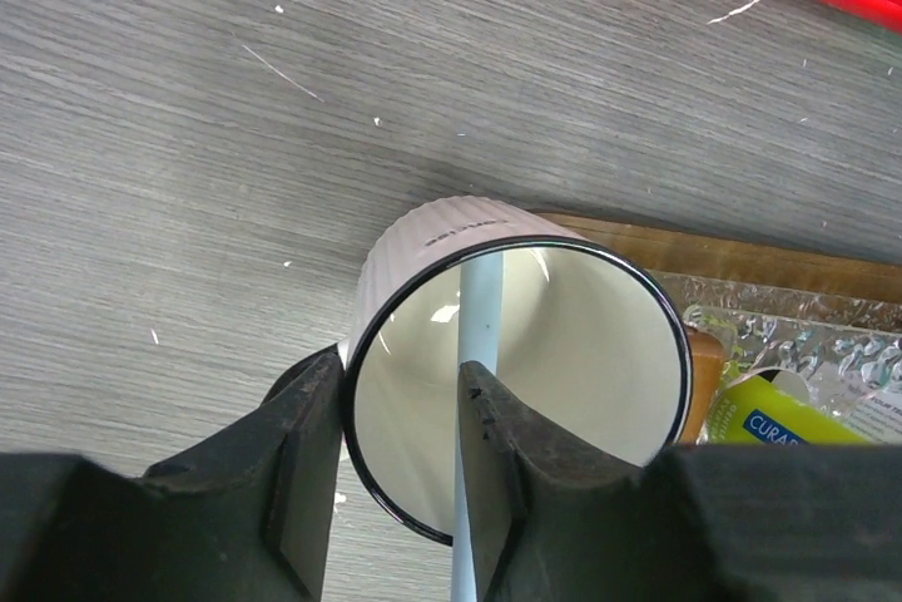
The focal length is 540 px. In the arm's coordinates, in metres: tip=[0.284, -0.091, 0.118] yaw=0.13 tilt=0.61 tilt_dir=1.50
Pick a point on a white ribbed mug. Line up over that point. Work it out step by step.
White ribbed mug: pixel (594, 364)
Spot straight below the gripper: (370, 281)
Gap right in the image ≈ 0.065 m
Gap up in the image ≈ -0.009 m
Image right, in the arm's axes = (cos(yaw), sin(yaw)) = (cos(0.13), sin(0.13)) = (0.992, 0.130)
Image up, in the arm's axes = (-sin(yaw), cos(yaw)) = (-0.130, 0.992)
Move = gap right × image right + gap up × image up = 0.065 × (0.992, 0.130) + (-0.009) × (-0.130, 0.992) = (0.066, 0.000) m
Target = tip + move = (0.284, -0.091) + (0.066, 0.000) = (0.350, -0.091) m
Distance to move = √(0.066² + 0.000²) = 0.066 m
Lined up before moving (within 0.02 m)? 0.066 ≥ 0.02, so no
